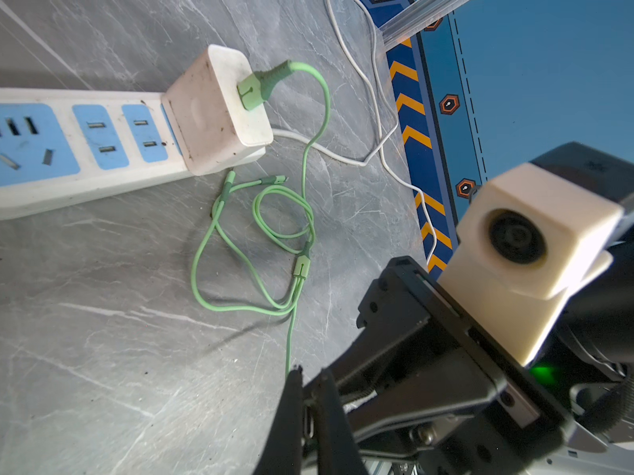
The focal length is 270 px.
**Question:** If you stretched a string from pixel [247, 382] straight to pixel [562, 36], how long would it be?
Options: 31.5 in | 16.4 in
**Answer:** 31.5 in

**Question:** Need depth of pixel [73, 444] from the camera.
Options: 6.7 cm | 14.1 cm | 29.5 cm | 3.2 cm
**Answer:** 14.1 cm

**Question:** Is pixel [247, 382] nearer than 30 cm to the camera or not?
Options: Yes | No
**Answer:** Yes

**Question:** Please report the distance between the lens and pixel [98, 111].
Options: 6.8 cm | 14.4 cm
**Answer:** 14.4 cm

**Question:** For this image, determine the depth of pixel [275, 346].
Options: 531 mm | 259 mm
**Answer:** 259 mm

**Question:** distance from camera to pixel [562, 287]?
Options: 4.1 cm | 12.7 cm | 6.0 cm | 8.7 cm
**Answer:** 8.7 cm

